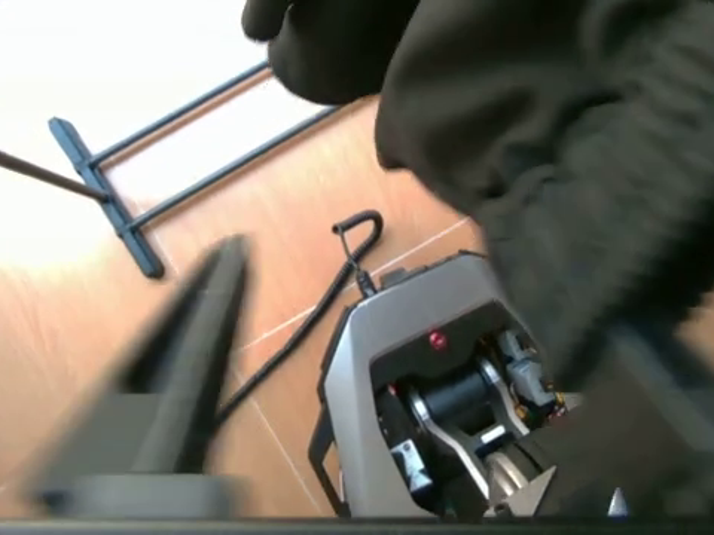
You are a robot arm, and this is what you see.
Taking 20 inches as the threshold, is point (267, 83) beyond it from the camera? yes
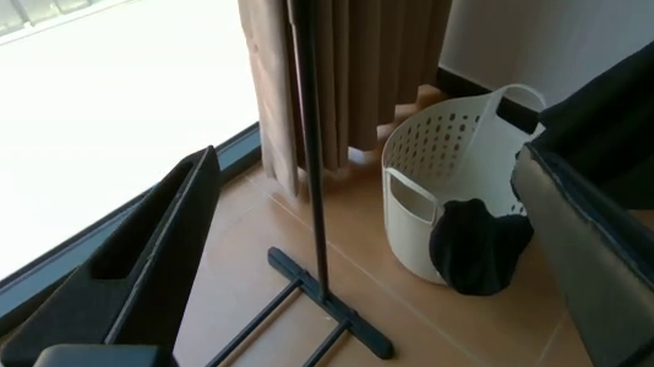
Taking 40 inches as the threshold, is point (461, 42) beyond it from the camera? yes
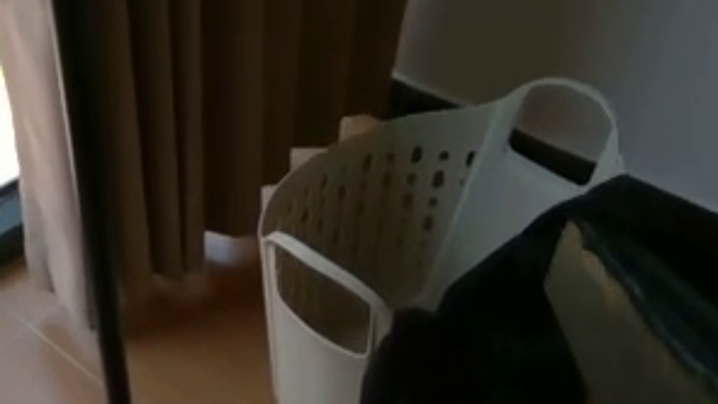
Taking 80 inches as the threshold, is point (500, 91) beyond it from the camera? no
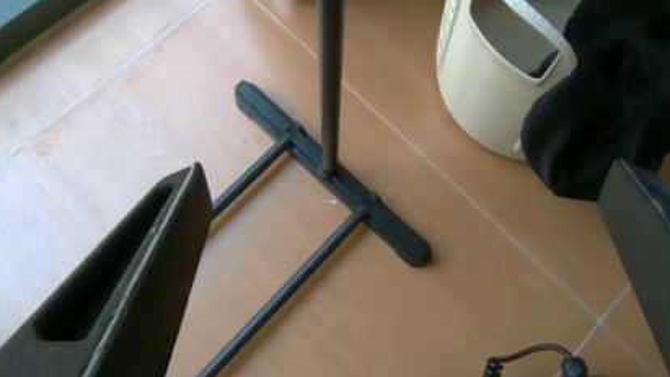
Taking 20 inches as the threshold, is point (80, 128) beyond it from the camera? yes
